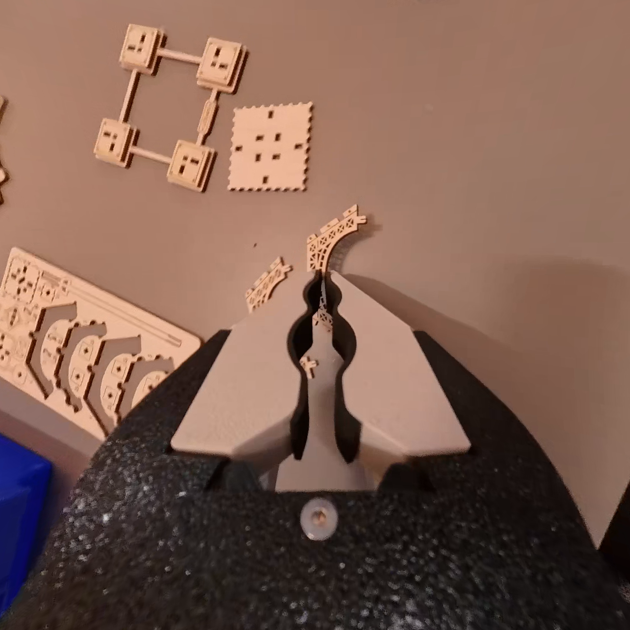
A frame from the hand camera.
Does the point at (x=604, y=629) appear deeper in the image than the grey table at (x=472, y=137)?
No.

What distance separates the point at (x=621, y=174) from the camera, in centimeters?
~13.2 cm.

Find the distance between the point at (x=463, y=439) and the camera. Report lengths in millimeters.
~66 mm.

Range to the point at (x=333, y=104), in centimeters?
~16.4 cm.

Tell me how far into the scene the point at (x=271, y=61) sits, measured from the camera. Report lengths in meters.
~0.173 m.

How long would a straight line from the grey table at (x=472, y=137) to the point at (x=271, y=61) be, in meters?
~0.119 m.

